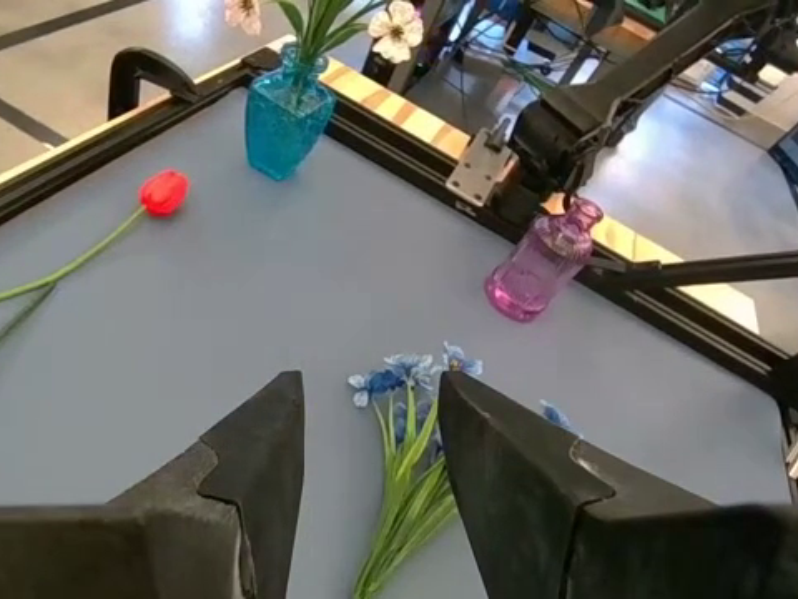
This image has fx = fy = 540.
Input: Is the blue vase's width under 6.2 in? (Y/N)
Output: Y.
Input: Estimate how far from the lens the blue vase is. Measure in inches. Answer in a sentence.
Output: From the viewpoint of this photo, the blue vase is 19.8 in away.
